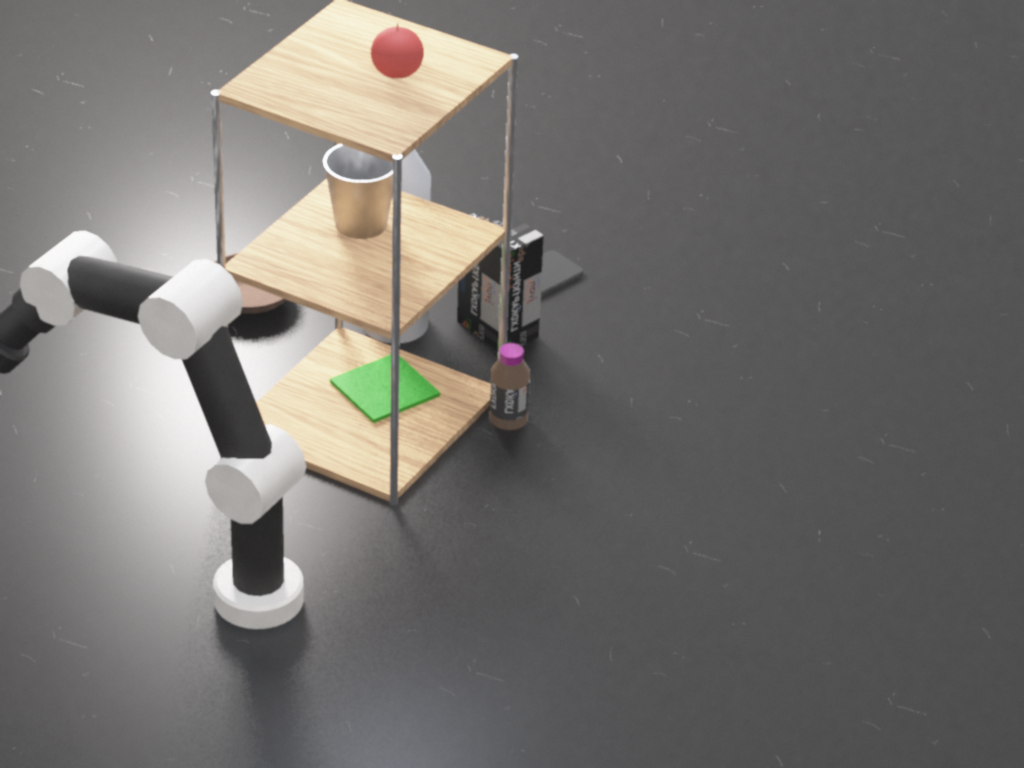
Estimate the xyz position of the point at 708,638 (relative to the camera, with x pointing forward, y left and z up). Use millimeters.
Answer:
(3490, -229, -297)

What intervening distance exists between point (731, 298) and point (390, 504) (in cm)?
63.6

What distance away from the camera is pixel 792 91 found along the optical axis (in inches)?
175.79

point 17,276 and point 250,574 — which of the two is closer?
point 250,574

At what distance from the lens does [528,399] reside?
3785mm

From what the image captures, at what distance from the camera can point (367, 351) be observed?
3896 mm

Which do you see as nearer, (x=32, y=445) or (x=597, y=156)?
(x=32, y=445)

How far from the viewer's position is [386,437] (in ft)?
12.316

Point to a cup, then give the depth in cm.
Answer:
[359,191], 360.9 cm

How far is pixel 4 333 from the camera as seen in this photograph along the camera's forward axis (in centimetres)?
353.0

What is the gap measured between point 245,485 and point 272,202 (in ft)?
2.992

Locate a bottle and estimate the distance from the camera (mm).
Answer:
[509, 389], 3752 mm

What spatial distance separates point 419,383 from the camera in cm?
383.4

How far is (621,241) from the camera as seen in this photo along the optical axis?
4135 mm

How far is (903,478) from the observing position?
12.267 ft

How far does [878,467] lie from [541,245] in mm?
519

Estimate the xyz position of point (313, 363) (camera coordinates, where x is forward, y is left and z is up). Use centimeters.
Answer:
(387.2, 25.7, 2.7)

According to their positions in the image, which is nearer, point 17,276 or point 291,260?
point 291,260

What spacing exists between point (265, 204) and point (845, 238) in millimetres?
810
